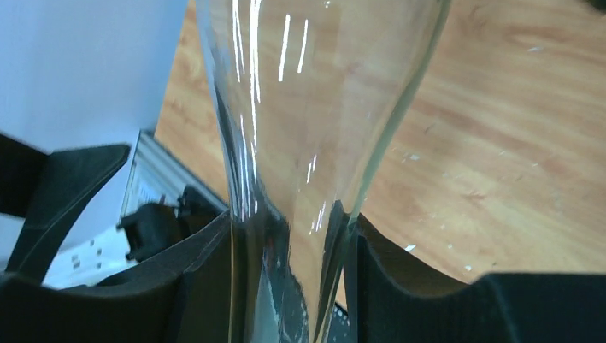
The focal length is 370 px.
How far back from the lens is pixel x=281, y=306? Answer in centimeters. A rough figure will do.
Somewhere near 9 cm.
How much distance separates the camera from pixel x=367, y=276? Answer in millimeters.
76 mm, roughly.
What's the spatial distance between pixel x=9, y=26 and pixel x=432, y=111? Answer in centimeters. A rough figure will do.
That's roughly 63 cm.
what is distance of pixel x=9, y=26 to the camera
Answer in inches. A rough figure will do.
Close to 22 in.
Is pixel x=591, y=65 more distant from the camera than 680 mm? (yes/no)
no
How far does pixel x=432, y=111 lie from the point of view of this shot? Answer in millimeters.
The camera is 390 mm from pixel x=432, y=111.
